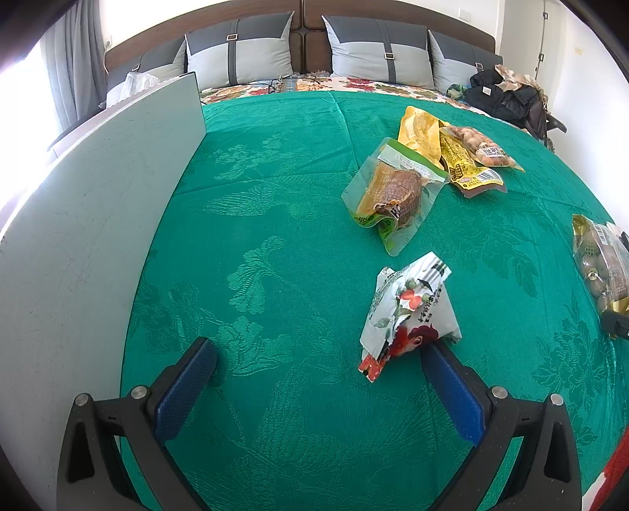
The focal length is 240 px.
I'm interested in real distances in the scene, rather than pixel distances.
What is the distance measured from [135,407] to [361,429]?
9.2cm

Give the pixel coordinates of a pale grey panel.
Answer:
(91, 220)

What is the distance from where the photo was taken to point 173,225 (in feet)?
0.551

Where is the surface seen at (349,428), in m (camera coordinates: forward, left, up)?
(0.090, -0.014, -0.070)

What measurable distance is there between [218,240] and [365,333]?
4.57 inches

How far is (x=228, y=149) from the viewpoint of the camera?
24.2cm

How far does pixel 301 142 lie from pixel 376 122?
13.3cm

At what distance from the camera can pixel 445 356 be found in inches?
3.50

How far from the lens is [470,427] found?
0.056 meters

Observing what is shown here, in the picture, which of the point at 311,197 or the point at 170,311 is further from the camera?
the point at 311,197

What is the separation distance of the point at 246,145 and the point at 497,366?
1.008 ft

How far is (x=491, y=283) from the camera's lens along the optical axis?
13.4 centimetres

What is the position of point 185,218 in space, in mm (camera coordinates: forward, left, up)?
(172, 106, 41)

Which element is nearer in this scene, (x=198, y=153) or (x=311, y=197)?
(x=311, y=197)

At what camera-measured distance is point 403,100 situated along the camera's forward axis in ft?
1.330

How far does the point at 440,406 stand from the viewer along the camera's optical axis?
93 millimetres

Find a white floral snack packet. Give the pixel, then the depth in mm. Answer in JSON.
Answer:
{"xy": [409, 311], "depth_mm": 84}

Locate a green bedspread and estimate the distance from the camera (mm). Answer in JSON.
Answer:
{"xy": [275, 189], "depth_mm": 190}

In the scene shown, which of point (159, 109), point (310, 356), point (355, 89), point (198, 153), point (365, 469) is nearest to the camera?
point (365, 469)

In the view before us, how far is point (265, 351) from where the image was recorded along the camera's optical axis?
113 mm

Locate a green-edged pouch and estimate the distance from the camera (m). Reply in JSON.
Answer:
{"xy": [393, 193], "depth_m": 0.148}
